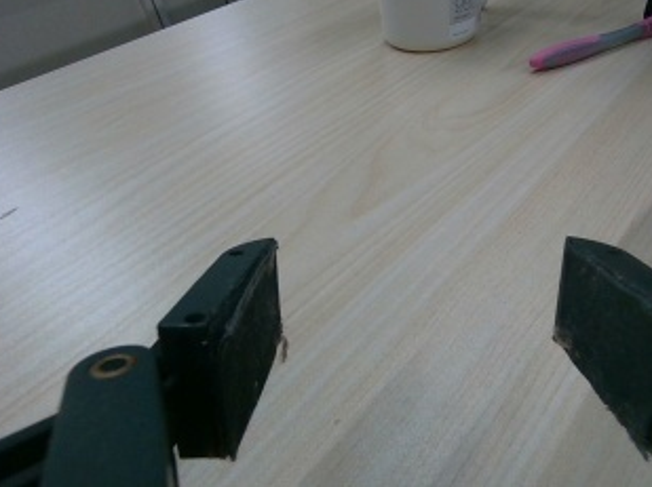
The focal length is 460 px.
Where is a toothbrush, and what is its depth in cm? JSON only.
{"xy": [564, 53], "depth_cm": 27.2}
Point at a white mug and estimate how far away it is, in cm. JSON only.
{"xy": [429, 7], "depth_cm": 29.1}
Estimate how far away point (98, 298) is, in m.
0.173
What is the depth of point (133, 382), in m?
0.060
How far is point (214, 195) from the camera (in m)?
0.215
